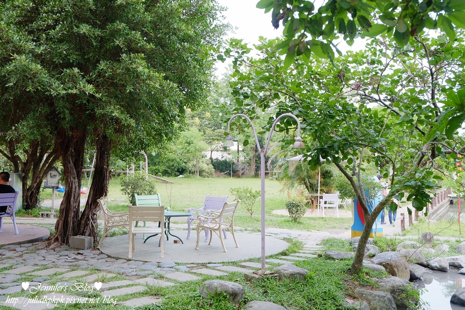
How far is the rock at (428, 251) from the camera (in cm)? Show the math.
Opposite edges: (421, 250), (435, 251)
True size: about 31.1 cm
Size in pixels = sqrt((435 - 421)^2 + (251 - 250)^2) = 14 px
Focal length: about 470 px
Depth = focal length * true size / size in pixels = 470 * 31.1 / 14 = 1044.1 cm
